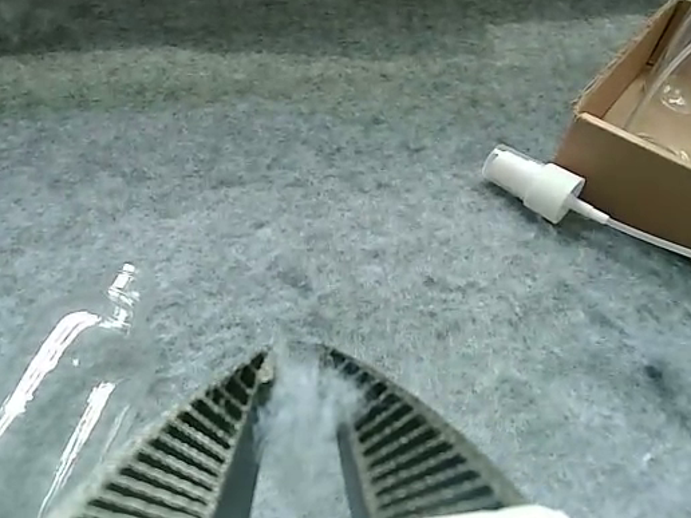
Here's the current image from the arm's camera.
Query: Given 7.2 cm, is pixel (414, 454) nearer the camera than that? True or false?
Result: False.
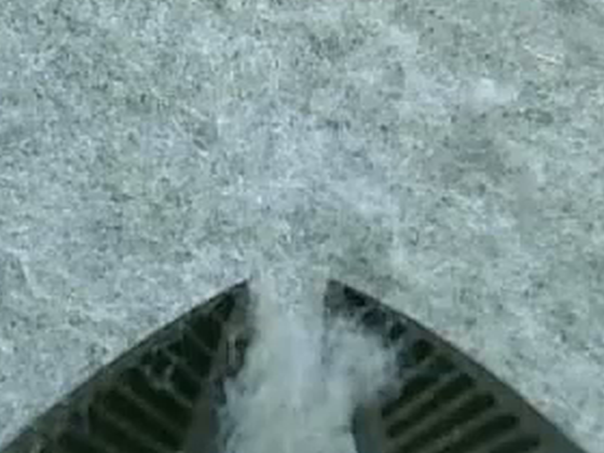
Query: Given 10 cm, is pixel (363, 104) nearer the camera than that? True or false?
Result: False.
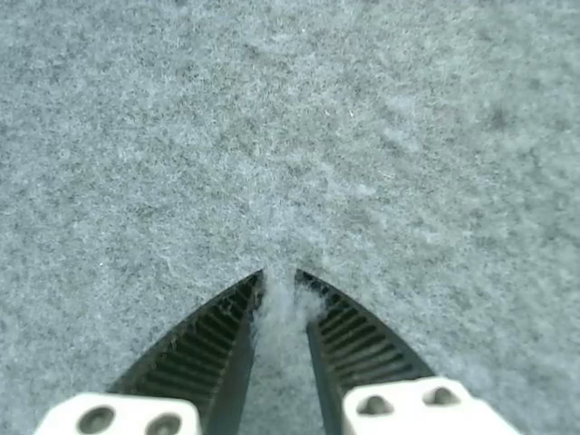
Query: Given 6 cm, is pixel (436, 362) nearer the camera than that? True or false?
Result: False.
